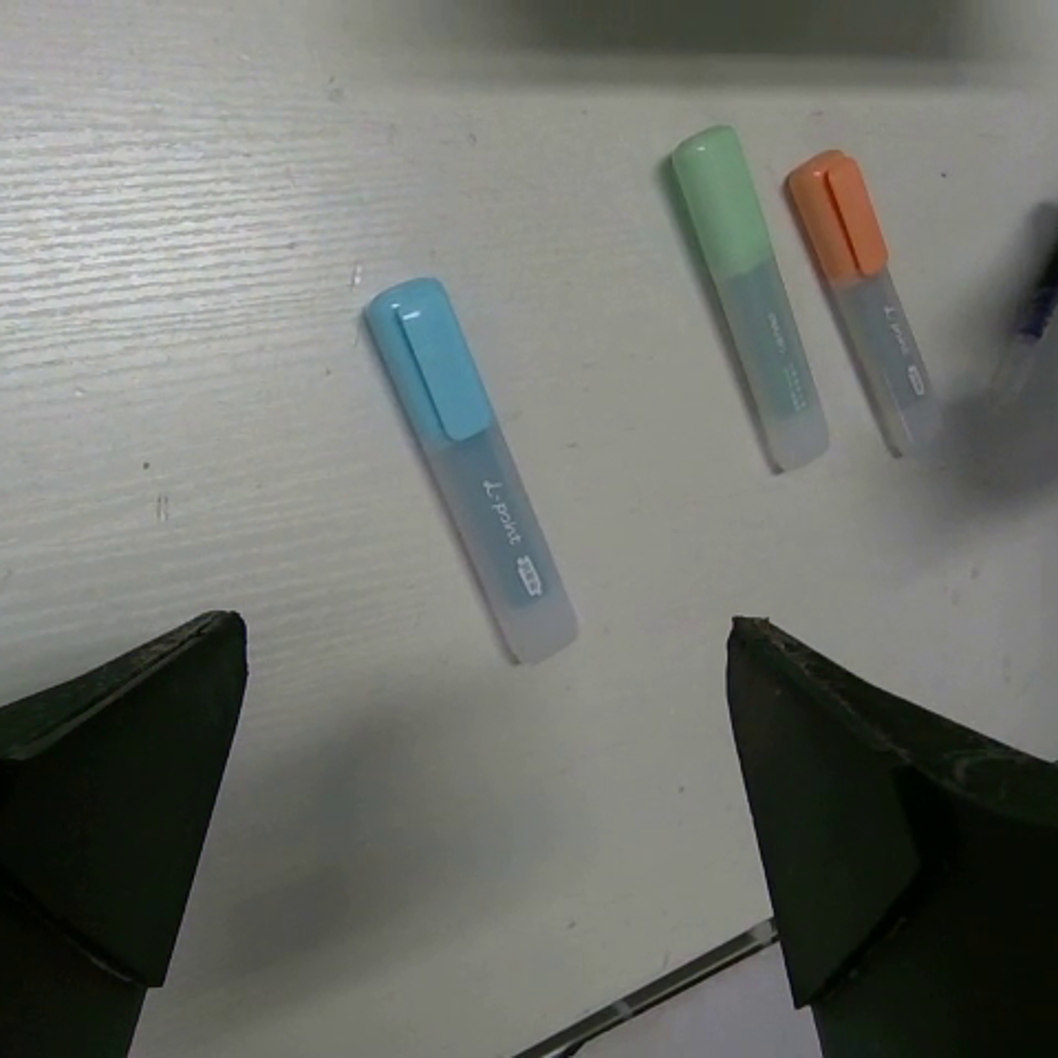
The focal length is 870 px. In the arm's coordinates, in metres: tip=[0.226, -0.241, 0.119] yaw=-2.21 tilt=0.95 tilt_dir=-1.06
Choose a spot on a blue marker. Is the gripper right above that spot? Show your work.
Blue marker: at (413, 325)
Going straight down, the gripper lands at: (309, 580)
Error right in the image: about 0.024 m
Error up in the image: about 0.070 m
Image right, in the arm's axes = (cos(yaw), sin(yaw)) = (cos(-2.21), sin(-2.21)) = (-0.597, -0.803)
Image up, in the arm's axes = (-sin(yaw), cos(yaw)) = (0.803, -0.597)
Move = error right * image right + error up * image up = 0.024 * (-0.597, -0.803) + 0.070 * (0.803, -0.597) = (0.042, -0.061) m
New position = tip + move = (0.226, -0.241) + (0.042, -0.061) = (0.268, -0.302) m
Length of the move = sqrt(0.042^2 + (-0.061)^2) = 0.074 m
Lined up (within 0.02 m)? 0.074 >= 0.02, so no
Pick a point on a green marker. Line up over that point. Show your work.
Green marker: at (713, 170)
Going straight down, the gripper lands at: (309, 580)
Error right in the image: about 0.125 m
Error up in the image: about 0.127 m
Image right, in the arm's axes = (cos(yaw), sin(yaw)) = (cos(-2.21), sin(-2.21)) = (-0.597, -0.803)
Image up, in the arm's axes = (-sin(yaw), cos(yaw)) = (0.803, -0.597)
Move = error right * image right + error up * image up = 0.125 * (-0.597, -0.803) + 0.127 * (0.803, -0.597) = (0.027, -0.176) m
New position = tip + move = (0.226, -0.241) + (0.027, -0.176) = (0.253, -0.417) m
Length of the move = sqrt(0.027^2 + (-0.176)^2) = 0.178 m
Lined up to begin with (within 0.02 m)? 0.178 >= 0.02, so no
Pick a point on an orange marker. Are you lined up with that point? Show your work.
Orange marker: at (829, 197)
Going straight down, the gripper lands at: (309, 580)
Error right in the image: about 0.179 m
Error up in the image: about 0.128 m
Image right, in the arm's axes = (cos(yaw), sin(yaw)) = (cos(-2.21), sin(-2.21)) = (-0.597, -0.803)
Image up, in the arm's axes = (-sin(yaw), cos(yaw)) = (0.803, -0.597)
Move = error right * image right + error up * image up = 0.179 * (-0.597, -0.803) + 0.128 * (0.803, -0.597) = (-0.004, -0.220) m
New position = tip + move = (0.226, -0.241) + (-0.004, -0.220) = (0.222, -0.461) m
Length of the move = sqrt((-0.004)^2 + (-0.220)^2) = 0.220 m
Lined up (within 0.02 m)? 0.220 >= 0.02, so no
